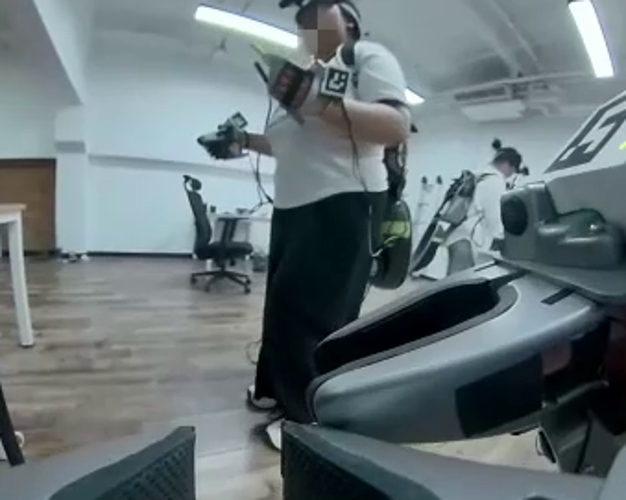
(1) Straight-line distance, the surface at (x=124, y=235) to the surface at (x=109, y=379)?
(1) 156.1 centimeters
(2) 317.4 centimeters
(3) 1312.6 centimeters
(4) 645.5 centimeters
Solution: (2) 317.4 centimeters
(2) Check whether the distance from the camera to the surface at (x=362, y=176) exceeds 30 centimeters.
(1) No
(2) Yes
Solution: (2) Yes
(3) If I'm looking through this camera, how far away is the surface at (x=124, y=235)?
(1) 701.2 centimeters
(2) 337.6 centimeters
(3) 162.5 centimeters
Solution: (2) 337.6 centimeters
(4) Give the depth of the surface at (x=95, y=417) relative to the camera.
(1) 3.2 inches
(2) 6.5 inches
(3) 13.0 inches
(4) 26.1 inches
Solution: (4) 26.1 inches
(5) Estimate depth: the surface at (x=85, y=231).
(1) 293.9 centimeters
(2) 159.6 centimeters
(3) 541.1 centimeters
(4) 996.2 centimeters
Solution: (1) 293.9 centimeters
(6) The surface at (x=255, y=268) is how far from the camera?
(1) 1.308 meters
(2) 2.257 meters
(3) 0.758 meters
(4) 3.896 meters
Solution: (4) 3.896 meters
